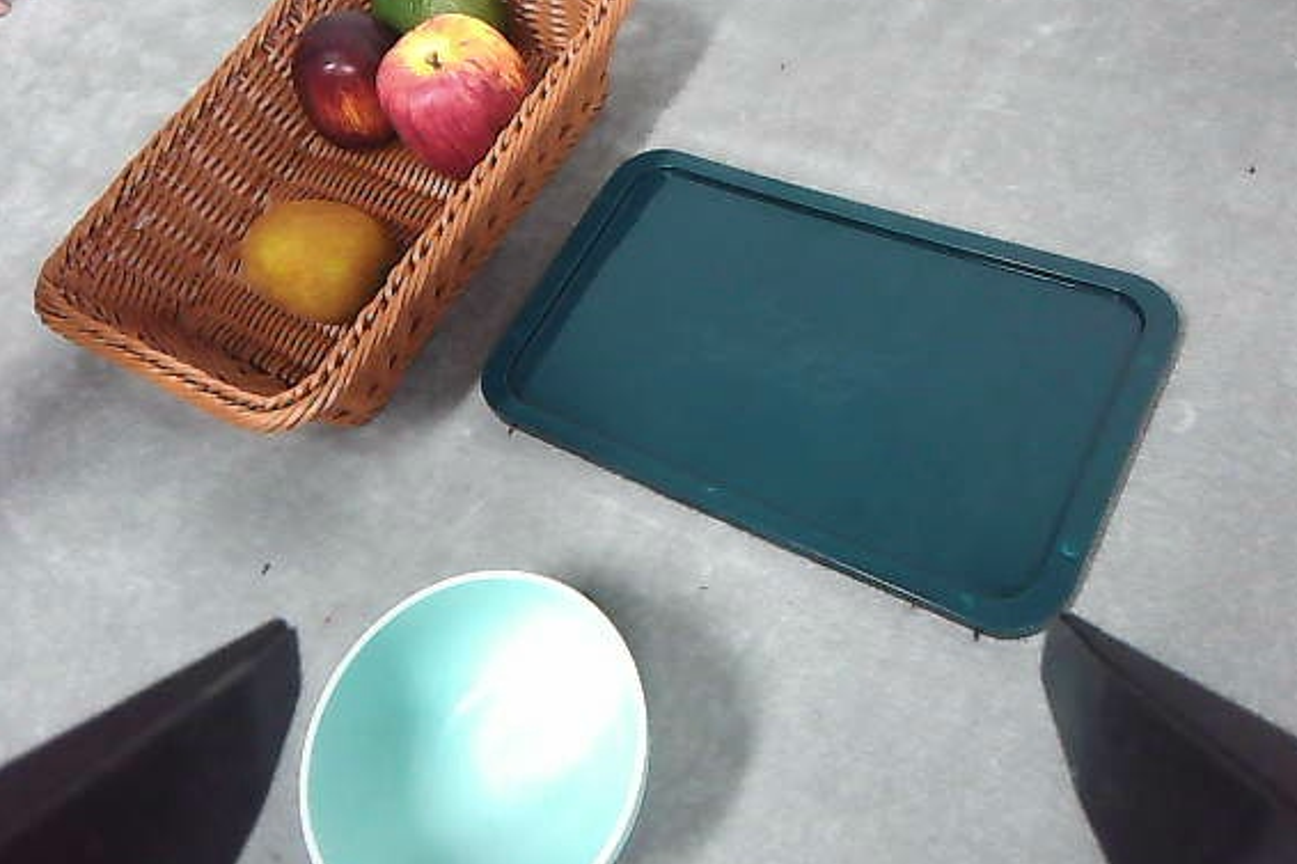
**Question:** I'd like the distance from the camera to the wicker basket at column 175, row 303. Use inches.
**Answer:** I'd estimate 21.3 in.

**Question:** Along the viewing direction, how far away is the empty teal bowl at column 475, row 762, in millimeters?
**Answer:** About 397 mm.

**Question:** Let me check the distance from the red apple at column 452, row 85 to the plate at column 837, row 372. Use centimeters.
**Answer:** Close to 22.1 cm.

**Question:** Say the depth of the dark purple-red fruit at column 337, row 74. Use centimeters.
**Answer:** It's about 51.8 cm away.

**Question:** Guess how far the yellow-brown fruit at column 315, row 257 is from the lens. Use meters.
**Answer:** 0.481 m, roughly.

